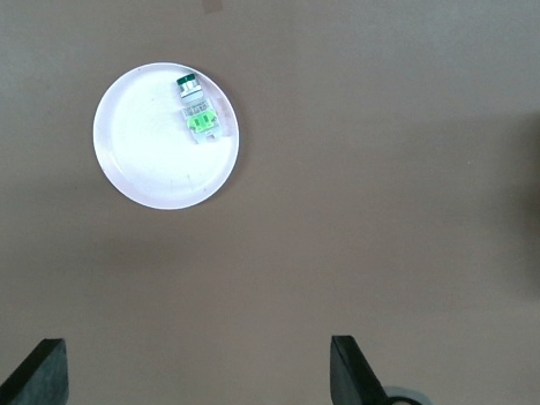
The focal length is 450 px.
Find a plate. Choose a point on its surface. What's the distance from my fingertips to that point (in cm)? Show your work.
Where the fingertips would meet: pixel (201, 347), depth ~ 16.4 cm
Plate: pixel (150, 156), depth ~ 58.4 cm
Ahead = object depth - fingertip depth = 58.4 - 16.4 = 42.0 cm
Right of the fingertips ~ -9.3 cm
Down from the fingertips ~ -9.1 cm
Total distance = sqrt(ahead**2 + right**2 + down**2) = sqrt(42.0**2 + (-9.3)**2 + (-9.1)**2) = 44.0 cm
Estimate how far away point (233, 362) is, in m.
0.641
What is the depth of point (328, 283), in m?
0.607
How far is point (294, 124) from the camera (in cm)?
56.6
